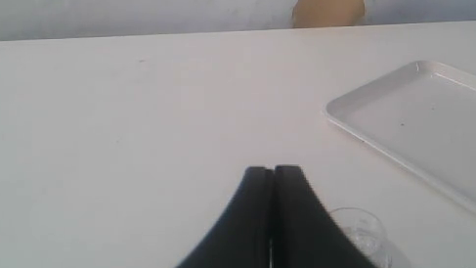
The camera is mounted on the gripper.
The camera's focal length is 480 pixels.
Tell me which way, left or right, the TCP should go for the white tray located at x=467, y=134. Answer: Right.
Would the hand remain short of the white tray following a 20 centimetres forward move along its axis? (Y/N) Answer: Y.
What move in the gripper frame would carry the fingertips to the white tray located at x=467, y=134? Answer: Right 19.0 centimetres, then down 15.1 centimetres, then forward 30.5 centimetres.
